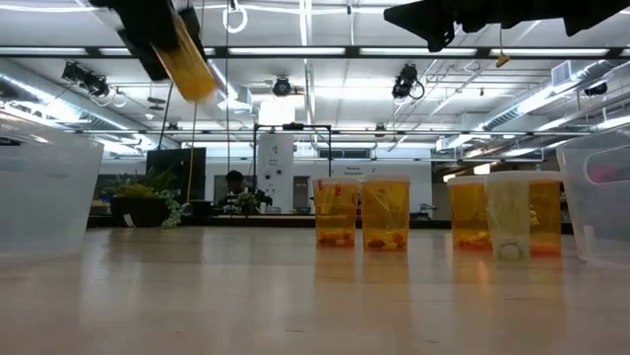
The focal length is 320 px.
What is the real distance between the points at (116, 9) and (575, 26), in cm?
43.8
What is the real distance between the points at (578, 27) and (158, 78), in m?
0.441
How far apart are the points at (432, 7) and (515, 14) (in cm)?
8.6
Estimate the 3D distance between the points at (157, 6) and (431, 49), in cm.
33.5
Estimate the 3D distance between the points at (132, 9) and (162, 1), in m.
0.018
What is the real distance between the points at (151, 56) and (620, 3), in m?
0.468
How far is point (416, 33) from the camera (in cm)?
37.7
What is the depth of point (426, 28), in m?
0.371
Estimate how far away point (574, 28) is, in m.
0.352
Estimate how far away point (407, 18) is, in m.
0.365
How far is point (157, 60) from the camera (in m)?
0.224
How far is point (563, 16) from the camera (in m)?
0.353
